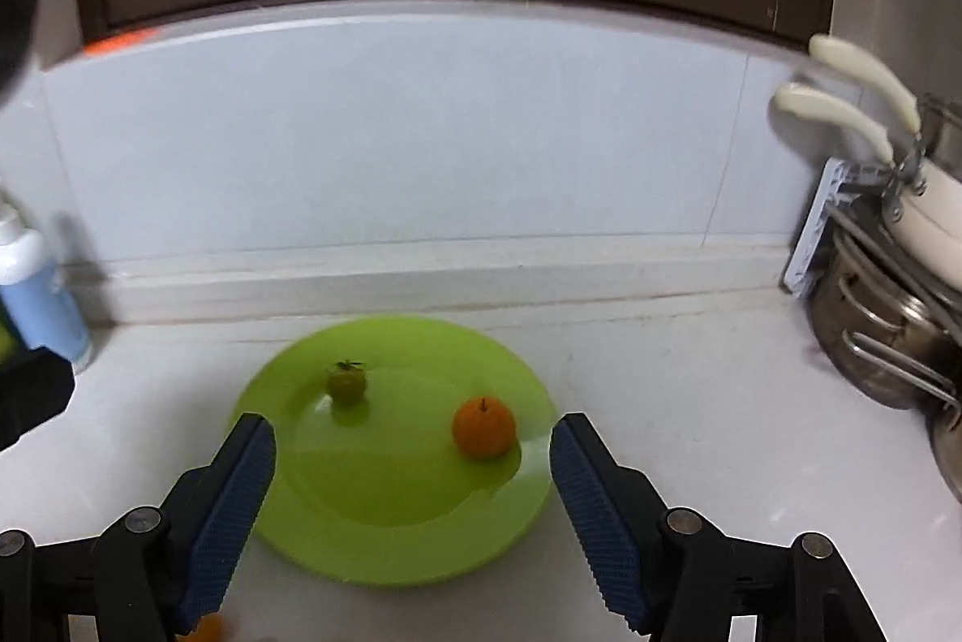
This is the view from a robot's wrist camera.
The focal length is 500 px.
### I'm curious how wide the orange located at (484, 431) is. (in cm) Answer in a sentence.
The physical width of the orange located at (484, 431) comes out to 4.0 centimeters.

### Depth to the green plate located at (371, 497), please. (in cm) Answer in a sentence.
The green plate located at (371, 497) is at a depth of 29.5 centimeters.

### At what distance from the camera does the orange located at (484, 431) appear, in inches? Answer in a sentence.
Looking through the camera, the orange located at (484, 431) is about 11.8 inches away.

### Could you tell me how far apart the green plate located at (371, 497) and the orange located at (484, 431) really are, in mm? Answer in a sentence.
Taking depth into account, the green plate located at (371, 497) and the orange located at (484, 431) are 82 millimeters apart.

